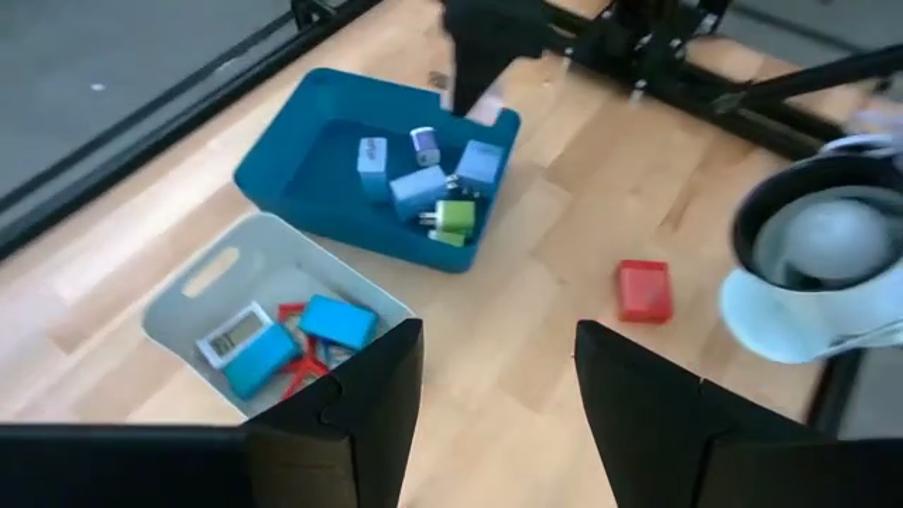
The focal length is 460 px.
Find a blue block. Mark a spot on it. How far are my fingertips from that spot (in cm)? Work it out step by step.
Where the fingertips would meet: pixel (498, 338), depth: about 11.0 cm
Blue block: pixel (336, 321), depth: about 40.5 cm
Ahead = object depth - fingertip depth = 40.5 - 11.0 = 29.5 cm
Right of the fingertips: about -11.6 cm
Down from the fingertips: about 3.6 cm
Total distance = sqrt(ahead^2 + right^2 + down^2) = sqrt(29.5^2 + (-11.6)^2 + 3.6^2) = 31.9 cm
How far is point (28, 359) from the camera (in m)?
0.419
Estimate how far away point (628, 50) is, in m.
0.582
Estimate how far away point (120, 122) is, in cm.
173.5
